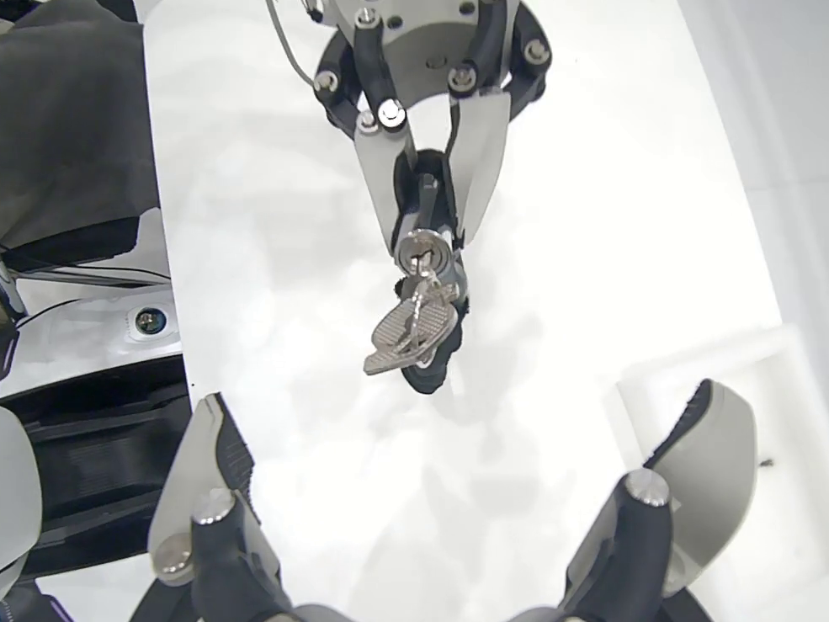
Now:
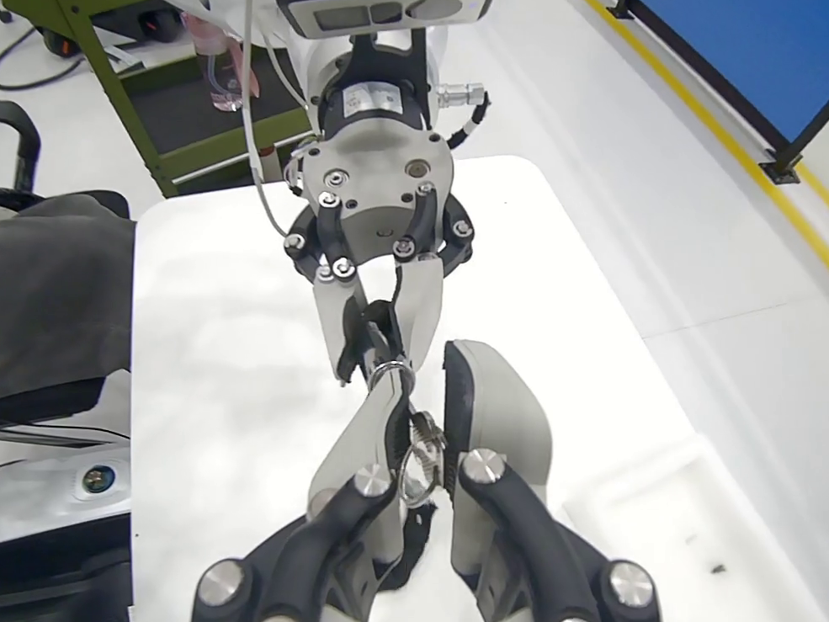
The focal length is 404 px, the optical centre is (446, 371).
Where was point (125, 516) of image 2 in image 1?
[180, 357]
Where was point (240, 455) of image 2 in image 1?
[284, 309]
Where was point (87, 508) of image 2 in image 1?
[144, 348]
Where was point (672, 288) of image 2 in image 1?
[776, 133]
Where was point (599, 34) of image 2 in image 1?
out of view
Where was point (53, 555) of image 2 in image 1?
[122, 387]
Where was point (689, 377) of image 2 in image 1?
[770, 245]
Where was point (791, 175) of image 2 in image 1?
out of view
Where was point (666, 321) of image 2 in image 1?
[760, 175]
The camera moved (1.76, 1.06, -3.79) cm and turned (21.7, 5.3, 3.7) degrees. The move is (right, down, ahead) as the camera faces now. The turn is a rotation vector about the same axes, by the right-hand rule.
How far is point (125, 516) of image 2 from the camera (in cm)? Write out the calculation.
Match in image 1: (180, 357)
Lens distortion: too large to triangulate
Depth by eye ≈ 59.1 cm
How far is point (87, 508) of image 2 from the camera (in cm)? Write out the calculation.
Match in image 1: (144, 348)
Lens distortion: too large to triangulate
Depth by eye ≈ 58.5 cm
